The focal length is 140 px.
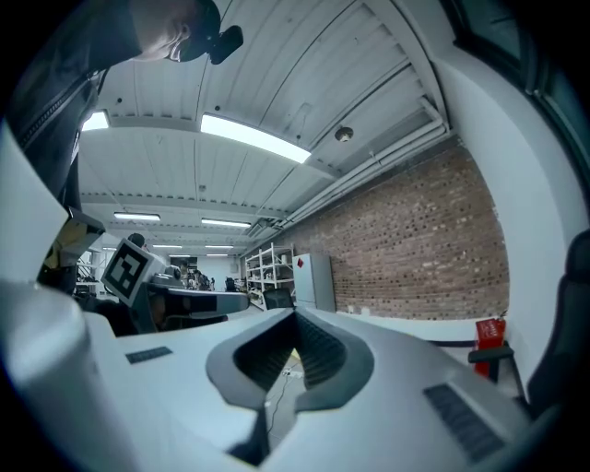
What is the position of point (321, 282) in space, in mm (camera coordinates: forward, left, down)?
(2375, -444, 790)

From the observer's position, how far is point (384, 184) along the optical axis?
6.109 feet

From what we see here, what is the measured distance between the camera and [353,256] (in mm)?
2301

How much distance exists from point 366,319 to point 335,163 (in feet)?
8.76

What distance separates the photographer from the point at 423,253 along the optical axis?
1399mm

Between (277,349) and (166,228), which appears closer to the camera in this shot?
(277,349)

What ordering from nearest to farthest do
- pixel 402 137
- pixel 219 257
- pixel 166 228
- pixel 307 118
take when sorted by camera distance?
pixel 307 118 < pixel 402 137 < pixel 166 228 < pixel 219 257

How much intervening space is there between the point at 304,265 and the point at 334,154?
190.5 centimetres

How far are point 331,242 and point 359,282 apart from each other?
0.94 m

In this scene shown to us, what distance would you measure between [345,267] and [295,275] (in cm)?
94.2

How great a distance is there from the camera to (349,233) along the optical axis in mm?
2387

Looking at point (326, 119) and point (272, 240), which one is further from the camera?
point (272, 240)

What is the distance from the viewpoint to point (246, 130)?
3.536 feet

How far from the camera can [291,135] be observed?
5.128 feet

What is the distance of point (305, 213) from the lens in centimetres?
312.5

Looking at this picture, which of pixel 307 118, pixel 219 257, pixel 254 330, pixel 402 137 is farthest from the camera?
pixel 219 257

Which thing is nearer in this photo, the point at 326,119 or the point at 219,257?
the point at 326,119

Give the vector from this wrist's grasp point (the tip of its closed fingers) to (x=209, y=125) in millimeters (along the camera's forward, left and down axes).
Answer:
(826, 771, -1064)

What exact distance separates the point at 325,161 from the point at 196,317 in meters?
2.47

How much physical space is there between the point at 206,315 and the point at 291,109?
184.1cm

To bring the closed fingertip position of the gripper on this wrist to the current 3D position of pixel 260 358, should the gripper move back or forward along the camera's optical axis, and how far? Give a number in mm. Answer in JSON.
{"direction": "back", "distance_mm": 34}

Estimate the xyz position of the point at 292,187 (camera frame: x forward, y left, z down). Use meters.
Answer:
(2.763, 0.071, -1.036)

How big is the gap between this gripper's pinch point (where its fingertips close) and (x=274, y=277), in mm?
3348

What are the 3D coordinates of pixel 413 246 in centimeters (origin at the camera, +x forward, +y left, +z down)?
(151.5, -154.3, 11.4)

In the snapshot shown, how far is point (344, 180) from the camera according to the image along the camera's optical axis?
202.0cm

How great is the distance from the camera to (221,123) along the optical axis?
3.098ft

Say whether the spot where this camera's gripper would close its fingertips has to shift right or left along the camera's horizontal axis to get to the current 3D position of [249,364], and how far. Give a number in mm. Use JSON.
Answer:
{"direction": "left", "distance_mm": 22}
